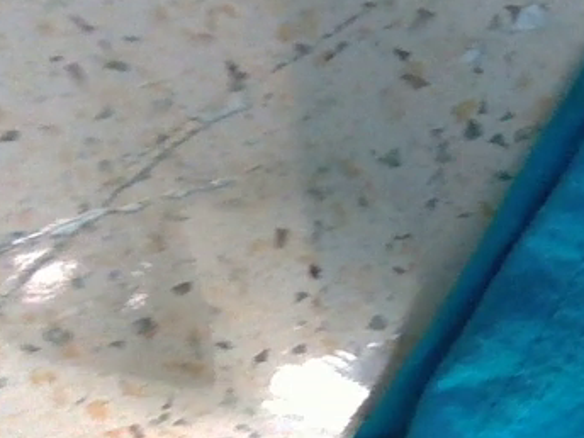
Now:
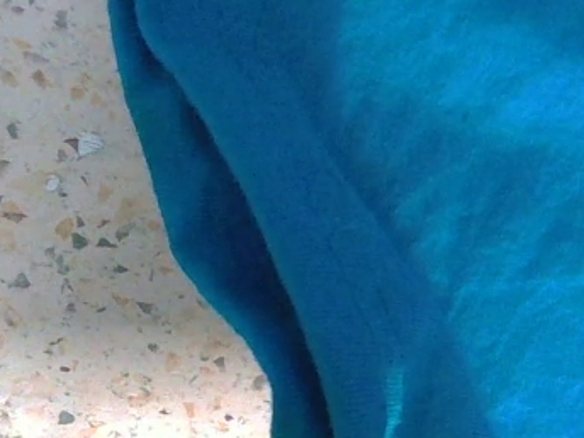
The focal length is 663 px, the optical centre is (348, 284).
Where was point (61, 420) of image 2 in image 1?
[372, 324]
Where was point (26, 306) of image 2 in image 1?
[385, 188]
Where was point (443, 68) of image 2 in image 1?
out of view
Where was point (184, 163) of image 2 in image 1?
out of view
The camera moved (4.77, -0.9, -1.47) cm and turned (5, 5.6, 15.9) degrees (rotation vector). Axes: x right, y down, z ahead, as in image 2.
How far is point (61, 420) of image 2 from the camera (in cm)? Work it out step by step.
Match in image 1: (372, 324)
Lens distortion: small
Corrected for the turn = (372, 324) rotated by (-5, -5.6, -15.9) degrees = (326, 383)
Shift in x = 326 − 61 = 265 px
Pixels from centre = 326 − 348 = -22 px
Depth = (focal length × move right − pixels from centre × move ahead) ÷ shift = (663 × 4.77 − (-22) × (-1.47)) ÷ 265 = (3162.51 − 32.34) ÷ 265 = 3130.17 ÷ 265 = 11.8 cm
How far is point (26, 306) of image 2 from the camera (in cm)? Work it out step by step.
Match in image 1: (385, 188)
Lens distortion: small
Corrected for the turn = (385, 188) rotated by (-5, -5.6, -15.9) degrees = (301, 248)
Shift in x = 301 − 26 = 275 px
Pixels from centre = 301 − 348 = -47 px
Depth = (focal length × move right − pixels from centre × move ahead) ÷ shift = (663 × 4.77 − (-47) × (-1.47)) ÷ 275 = (3162.51 − 69.09) ÷ 275 = 3093.42 ÷ 275 = 11.2 cm
